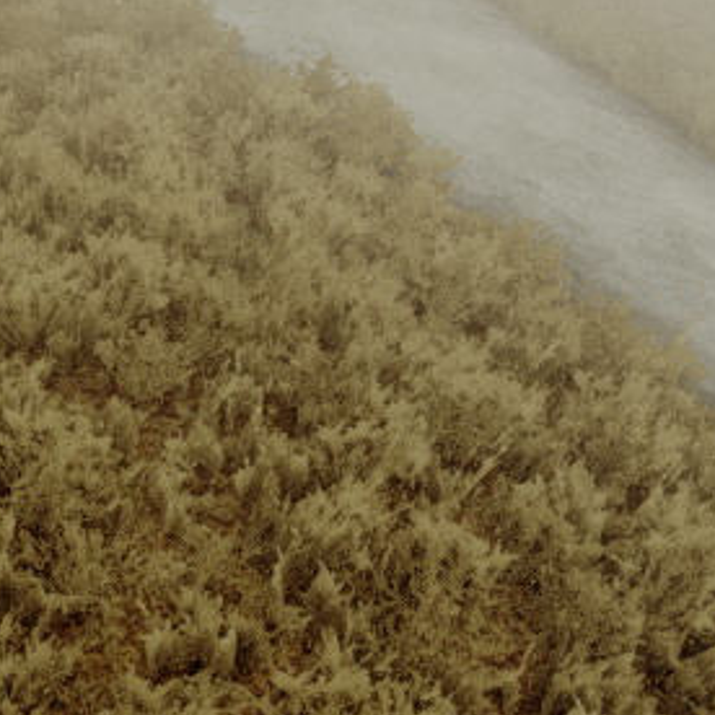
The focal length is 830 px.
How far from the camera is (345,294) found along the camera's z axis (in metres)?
5.45

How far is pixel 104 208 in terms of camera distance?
541 centimetres

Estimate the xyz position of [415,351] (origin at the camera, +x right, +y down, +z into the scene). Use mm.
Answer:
(317, -54, 5020)

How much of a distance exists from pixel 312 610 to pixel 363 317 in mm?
2057

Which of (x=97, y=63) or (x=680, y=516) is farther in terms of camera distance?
(x=97, y=63)

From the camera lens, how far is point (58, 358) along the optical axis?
428 cm

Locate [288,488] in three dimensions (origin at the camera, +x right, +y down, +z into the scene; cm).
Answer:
(-37, 66, 430)

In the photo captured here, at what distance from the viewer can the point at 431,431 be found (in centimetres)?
483

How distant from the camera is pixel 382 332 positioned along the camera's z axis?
18.0 feet

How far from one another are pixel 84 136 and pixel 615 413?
4.13 m

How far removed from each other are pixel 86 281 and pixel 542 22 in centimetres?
1269

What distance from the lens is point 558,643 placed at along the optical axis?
4.28 m

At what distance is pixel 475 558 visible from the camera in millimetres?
4167

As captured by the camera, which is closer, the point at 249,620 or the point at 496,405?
the point at 249,620

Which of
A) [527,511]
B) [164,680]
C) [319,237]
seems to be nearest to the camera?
[164,680]

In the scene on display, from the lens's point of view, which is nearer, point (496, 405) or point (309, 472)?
point (309, 472)

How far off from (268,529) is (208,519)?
0.34m

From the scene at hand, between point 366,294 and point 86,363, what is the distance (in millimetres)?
1899

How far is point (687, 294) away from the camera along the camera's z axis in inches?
334

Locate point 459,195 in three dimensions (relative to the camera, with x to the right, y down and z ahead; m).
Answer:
(0.97, -1.63, 8.32)

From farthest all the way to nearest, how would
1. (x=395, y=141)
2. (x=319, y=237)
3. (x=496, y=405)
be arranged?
1. (x=395, y=141)
2. (x=319, y=237)
3. (x=496, y=405)

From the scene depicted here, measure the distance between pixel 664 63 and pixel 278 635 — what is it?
41.9 feet

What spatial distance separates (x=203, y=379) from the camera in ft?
15.5
